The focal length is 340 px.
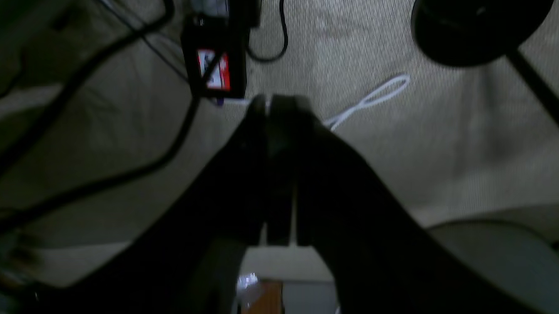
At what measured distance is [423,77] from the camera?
613 mm

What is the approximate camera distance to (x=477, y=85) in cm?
62.4

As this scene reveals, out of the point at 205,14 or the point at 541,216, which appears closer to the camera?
the point at 205,14

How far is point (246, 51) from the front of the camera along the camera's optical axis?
1.895 feet

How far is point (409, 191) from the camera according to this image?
2.771ft

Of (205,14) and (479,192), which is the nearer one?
(205,14)

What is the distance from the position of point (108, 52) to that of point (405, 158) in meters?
0.623

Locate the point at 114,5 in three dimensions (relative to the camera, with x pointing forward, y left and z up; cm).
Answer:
(51.2, 24.5, 22.7)

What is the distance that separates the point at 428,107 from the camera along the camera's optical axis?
2.167 ft

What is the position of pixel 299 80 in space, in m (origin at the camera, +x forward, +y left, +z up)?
(0.619, -0.037, 0.139)

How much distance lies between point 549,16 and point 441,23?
6.66 inches

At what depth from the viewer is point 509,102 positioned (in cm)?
65.0

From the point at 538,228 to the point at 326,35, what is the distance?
34.60 inches

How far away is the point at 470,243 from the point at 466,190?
19.0cm

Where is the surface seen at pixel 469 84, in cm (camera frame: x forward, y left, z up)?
(62.2, -34.9, 13.3)

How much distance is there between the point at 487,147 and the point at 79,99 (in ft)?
2.740

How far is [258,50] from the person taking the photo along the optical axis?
57.6 cm

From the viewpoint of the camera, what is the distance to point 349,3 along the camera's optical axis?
516mm

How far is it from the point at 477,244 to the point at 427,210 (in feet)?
0.600

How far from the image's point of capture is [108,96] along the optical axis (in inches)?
25.06

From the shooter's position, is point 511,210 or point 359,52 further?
point 511,210
